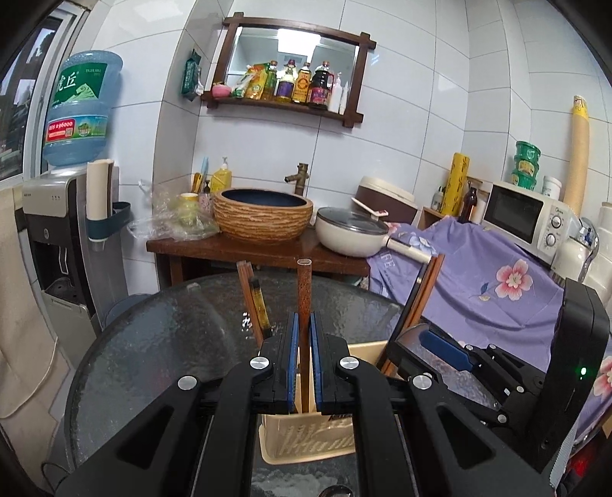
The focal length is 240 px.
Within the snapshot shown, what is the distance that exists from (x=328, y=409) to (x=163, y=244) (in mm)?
803

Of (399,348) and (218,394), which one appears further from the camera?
(399,348)

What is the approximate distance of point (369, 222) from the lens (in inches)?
34.38

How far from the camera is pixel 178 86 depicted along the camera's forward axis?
0.604m

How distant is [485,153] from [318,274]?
1.148 metres

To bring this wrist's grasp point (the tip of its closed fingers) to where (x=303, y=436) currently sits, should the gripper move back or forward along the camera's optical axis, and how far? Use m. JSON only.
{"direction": "forward", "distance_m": 0.030}

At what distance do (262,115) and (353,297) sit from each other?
922 mm

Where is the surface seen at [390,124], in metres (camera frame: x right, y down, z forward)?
(0.447, -0.703, 1.040)

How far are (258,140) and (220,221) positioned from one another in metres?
0.497

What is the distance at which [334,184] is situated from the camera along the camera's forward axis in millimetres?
1147

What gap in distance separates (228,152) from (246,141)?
10.2 centimetres

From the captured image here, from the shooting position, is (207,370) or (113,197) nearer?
(207,370)

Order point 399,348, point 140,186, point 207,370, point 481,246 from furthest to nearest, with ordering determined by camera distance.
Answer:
point 481,246, point 140,186, point 207,370, point 399,348

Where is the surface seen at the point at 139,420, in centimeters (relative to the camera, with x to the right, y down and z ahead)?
(-5.0, 4.9, 4.4)

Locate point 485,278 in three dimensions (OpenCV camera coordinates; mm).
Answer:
(710, 83, 723)

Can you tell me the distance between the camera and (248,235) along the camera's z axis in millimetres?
772

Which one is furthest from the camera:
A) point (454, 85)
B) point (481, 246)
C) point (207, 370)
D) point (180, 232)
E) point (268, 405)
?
point (454, 85)

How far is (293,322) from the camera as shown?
0.111 metres

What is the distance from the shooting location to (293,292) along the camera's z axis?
58.4 centimetres

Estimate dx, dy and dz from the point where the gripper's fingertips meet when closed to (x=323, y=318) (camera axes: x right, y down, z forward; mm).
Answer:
(39, 100, 378)

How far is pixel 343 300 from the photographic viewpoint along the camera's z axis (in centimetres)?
58.6

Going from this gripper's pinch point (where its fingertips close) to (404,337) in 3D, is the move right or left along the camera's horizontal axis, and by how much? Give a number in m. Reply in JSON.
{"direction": "right", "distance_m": 0.083}

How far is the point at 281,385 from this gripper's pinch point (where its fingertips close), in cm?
6.2

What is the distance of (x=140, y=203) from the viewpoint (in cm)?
67.4

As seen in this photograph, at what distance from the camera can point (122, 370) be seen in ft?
0.836

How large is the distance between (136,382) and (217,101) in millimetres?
1104

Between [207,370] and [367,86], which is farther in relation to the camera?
[367,86]
